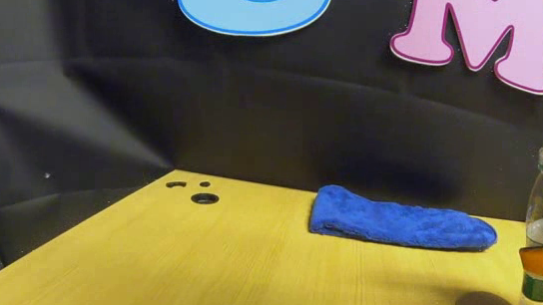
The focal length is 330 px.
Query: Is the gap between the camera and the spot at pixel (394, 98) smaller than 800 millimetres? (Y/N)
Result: Y
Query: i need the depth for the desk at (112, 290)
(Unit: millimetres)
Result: 294
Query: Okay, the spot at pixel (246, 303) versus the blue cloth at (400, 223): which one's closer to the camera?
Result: spot at pixel (246, 303)
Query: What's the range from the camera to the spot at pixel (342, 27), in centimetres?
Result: 51.6
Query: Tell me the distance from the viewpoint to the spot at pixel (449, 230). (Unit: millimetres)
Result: 485
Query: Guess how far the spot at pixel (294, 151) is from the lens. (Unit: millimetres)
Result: 635
